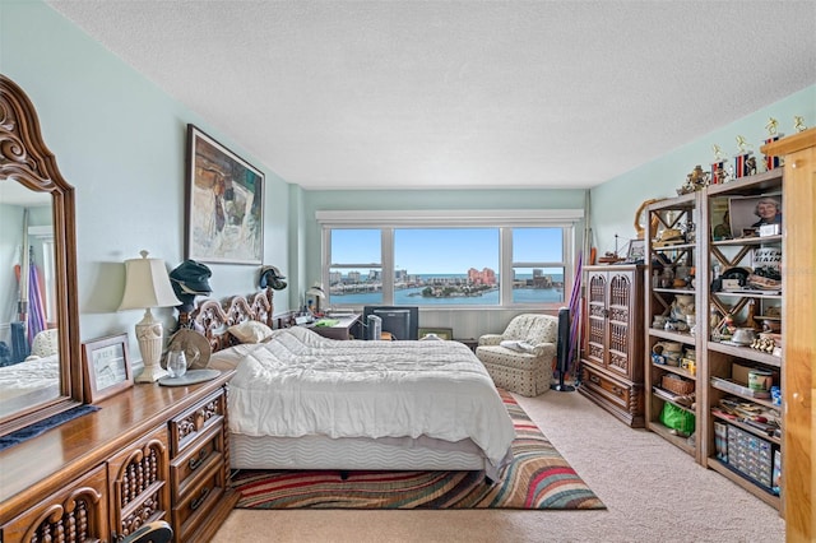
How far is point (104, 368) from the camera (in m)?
1.840
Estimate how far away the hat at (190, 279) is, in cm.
247.2
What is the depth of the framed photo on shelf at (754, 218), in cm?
261.1
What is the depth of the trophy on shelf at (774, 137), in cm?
248.4
